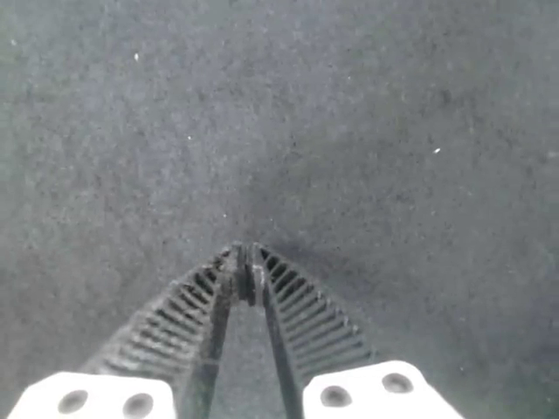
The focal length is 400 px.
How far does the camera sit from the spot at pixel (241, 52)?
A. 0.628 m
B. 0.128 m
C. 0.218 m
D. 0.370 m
B.

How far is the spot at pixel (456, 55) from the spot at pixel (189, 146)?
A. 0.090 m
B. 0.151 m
A.

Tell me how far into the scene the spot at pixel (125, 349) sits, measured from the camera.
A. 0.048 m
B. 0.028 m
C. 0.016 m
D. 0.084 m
D.

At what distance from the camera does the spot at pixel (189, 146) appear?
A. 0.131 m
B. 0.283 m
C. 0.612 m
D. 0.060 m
A.

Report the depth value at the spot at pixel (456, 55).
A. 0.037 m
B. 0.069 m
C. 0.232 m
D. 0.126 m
D.

